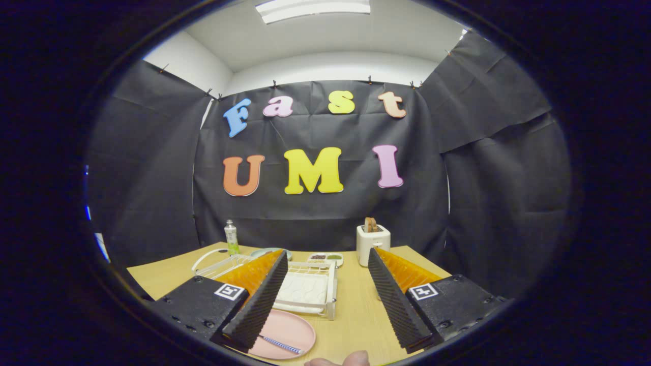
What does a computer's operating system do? It manages the computer's hardware and lets other programs run on it.
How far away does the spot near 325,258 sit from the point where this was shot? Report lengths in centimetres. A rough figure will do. That's 69 centimetres.
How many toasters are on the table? There is one toaster on the table.
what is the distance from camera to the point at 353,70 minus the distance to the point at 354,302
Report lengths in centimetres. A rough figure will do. 73 centimetres farther.
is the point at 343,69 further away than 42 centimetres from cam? Yes
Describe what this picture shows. A wide-angle view past two black and orange gripper fingers shows a wooden table with various household items, in front of black cloth with colourful letters on it.
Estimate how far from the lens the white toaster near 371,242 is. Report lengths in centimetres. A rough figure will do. About 58 centimetres.
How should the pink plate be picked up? Clear off the utensil resting on it first, then grip the plate by its rim and keep it level.
